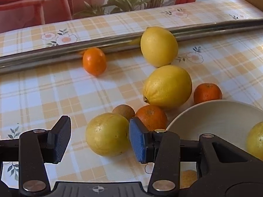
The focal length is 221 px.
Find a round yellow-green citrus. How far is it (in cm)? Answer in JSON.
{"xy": [107, 134], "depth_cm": 20.1}
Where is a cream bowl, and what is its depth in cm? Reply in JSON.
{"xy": [214, 120], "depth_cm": 24.0}
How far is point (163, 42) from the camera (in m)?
0.302
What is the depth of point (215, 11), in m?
0.492
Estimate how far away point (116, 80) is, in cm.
31.2
